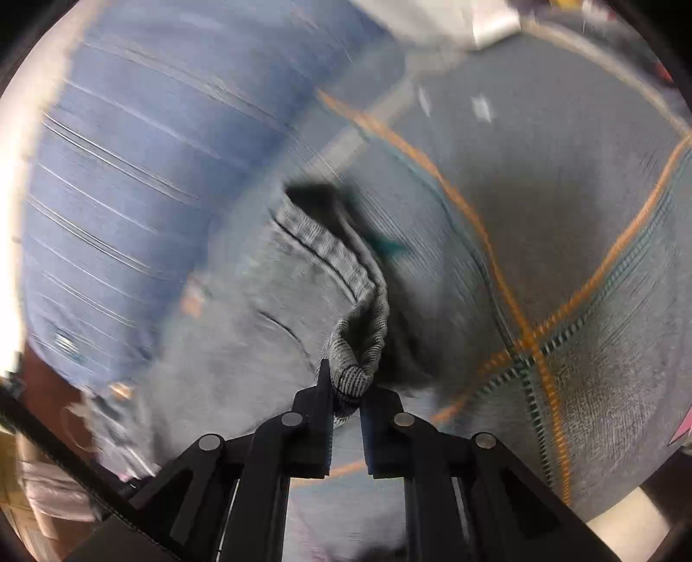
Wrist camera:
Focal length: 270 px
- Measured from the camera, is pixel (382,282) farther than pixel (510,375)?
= yes
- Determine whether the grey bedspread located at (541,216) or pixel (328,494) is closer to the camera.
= grey bedspread located at (541,216)
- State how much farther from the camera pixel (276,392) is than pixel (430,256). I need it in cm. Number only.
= 3.6
